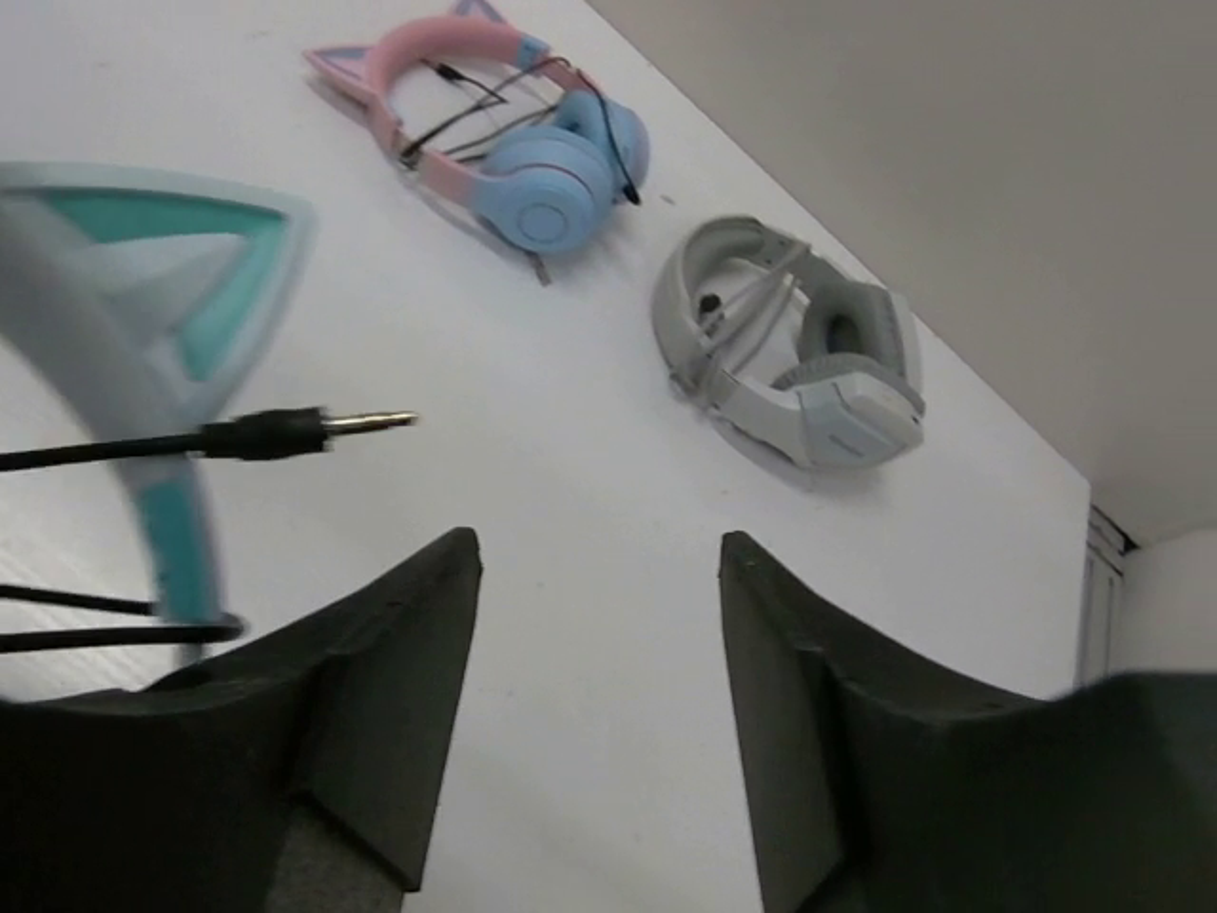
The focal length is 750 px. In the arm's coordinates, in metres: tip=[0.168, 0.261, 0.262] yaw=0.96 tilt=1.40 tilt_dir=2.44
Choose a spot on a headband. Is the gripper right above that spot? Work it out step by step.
Headband: pixel (145, 280)
Spot straight below the gripper: (372, 730)
Gap right in the image ≈ -0.087 m
Gap up in the image ≈ 0.028 m
Image right, in the arm's axes = (cos(yaw), sin(yaw)) = (cos(0.96), sin(0.96)) = (0.574, 0.819)
Image up, in the arm's axes = (-sin(yaw), cos(yaw)) = (-0.819, 0.574)
Move = gap right · image right + gap up · image up = -0.087 · (0.574, 0.819) + 0.028 · (-0.819, 0.574) = (-0.073, -0.055) m
Target = tip + move = (0.168, 0.261) + (-0.073, -0.055) = (0.095, 0.206) m
Length of the move = √((-0.073)² + (-0.055)²) = 0.091 m
Lined up (within 0.02 m)? 0.091 ≥ 0.02, so no
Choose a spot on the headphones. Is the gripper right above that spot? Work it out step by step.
Headphones: pixel (847, 407)
Spot straight below the gripper: (372, 730)
Gap right in the image ≈ 0.259 m
Gap up in the image ≈ 0.213 m
Image right, in the arm's axes = (cos(yaw), sin(yaw)) = (cos(0.96), sin(0.96)) = (0.574, 0.819)
Image up, in the arm's axes = (-sin(yaw), cos(yaw)) = (-0.819, 0.574)
Move = gap right · image right + gap up · image up = 0.259 · (0.574, 0.819) + 0.213 · (-0.819, 0.574) = (-0.026, 0.334) m
Target = tip + move = (0.168, 0.261) + (-0.026, 0.334) = (0.142, 0.595) m
Length of the move = √((-0.026)² + 0.334²) = 0.335 m
Lined up (within 0.02 m)? 0.335 ≥ 0.02, so no
